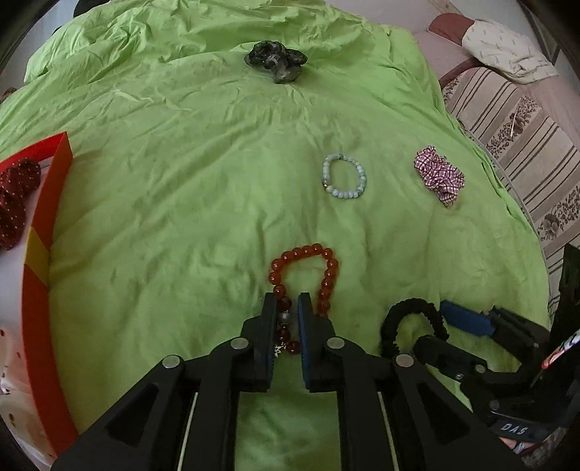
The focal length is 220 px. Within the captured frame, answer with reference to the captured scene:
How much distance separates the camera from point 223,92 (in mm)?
221

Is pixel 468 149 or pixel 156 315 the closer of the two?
pixel 156 315

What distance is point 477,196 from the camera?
283mm

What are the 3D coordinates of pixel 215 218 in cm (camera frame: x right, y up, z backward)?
(-4.6, 1.5, -13.2)

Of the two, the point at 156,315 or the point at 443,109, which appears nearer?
the point at 156,315

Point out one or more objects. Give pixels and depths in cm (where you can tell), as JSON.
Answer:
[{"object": "pale green bead bracelet", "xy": [344, 178]}, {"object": "dark grey-green scrunchie", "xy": [277, 62], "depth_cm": 25.5}, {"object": "orange-red round-bead bracelet", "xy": [308, 261]}]

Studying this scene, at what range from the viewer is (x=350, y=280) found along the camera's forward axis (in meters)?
0.14

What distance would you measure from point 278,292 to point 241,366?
0.173ft

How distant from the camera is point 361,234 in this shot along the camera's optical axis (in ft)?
0.53

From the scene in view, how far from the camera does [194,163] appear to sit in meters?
0.15

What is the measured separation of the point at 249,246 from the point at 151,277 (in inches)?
2.35

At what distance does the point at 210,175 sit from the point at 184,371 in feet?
0.42

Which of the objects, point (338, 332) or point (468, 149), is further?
point (468, 149)

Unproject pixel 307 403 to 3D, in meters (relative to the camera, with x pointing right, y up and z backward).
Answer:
(0.009, -0.079, -0.088)

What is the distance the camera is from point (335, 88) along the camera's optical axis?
33.2cm

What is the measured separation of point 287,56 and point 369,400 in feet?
1.32

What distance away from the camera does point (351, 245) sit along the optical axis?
0.15 meters

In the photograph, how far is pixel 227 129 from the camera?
7.17 inches
